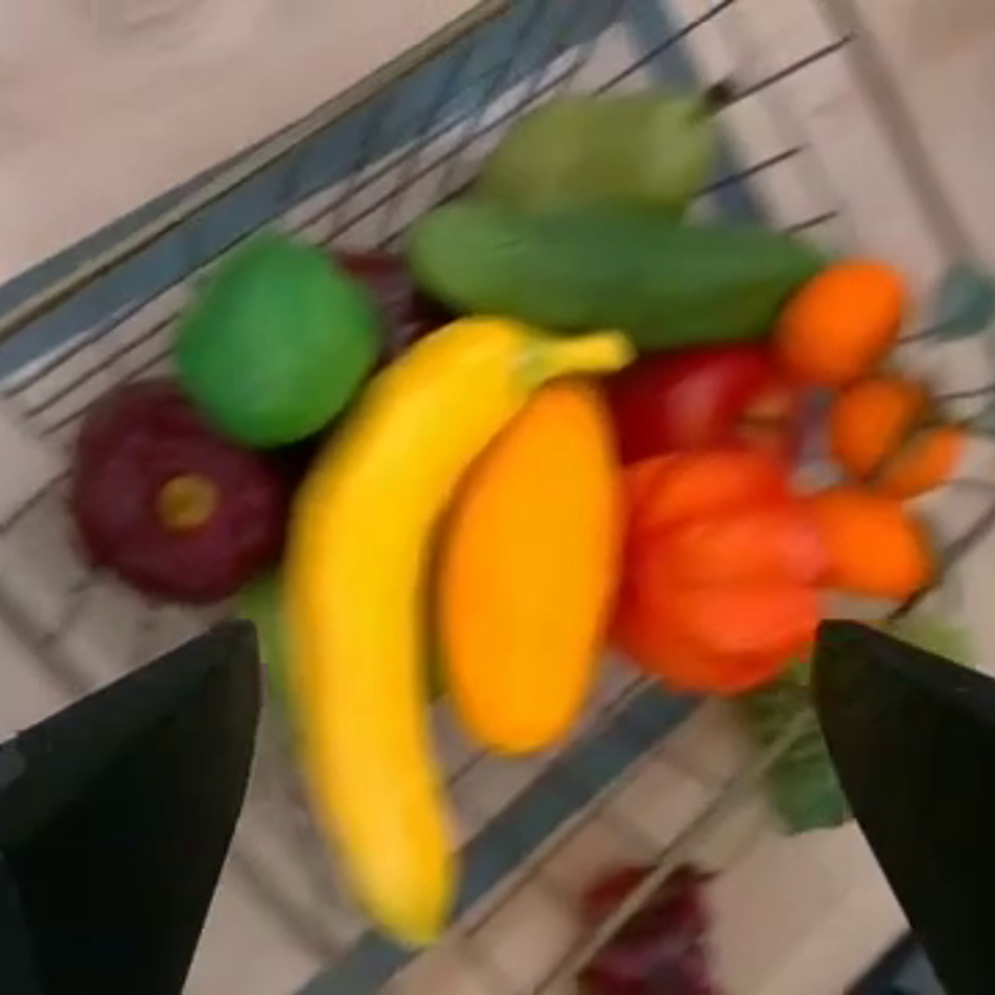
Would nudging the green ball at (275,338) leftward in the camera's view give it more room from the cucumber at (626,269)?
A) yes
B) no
A
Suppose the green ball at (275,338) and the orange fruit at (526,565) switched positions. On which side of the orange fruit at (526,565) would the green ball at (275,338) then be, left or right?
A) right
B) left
A
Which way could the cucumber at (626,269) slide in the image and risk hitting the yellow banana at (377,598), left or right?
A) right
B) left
B
